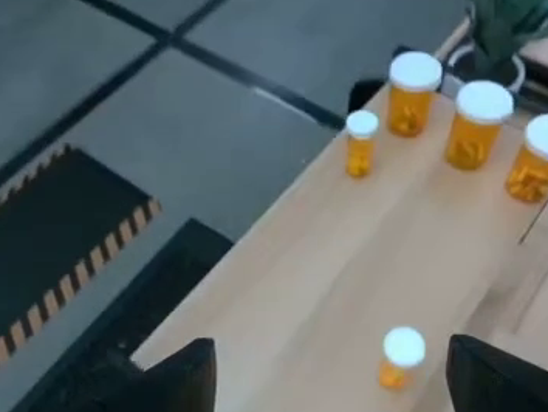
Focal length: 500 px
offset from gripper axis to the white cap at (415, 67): Right: 4.1 inches / up: 3.0 inches.
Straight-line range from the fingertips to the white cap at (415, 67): 15.9 inches.
